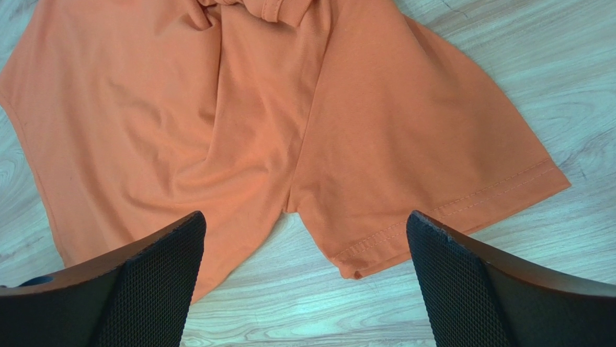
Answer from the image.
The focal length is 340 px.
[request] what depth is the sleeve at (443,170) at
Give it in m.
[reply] 0.218 m
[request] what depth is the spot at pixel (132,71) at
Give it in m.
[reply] 0.367 m
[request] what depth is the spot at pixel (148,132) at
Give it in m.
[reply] 0.360 m
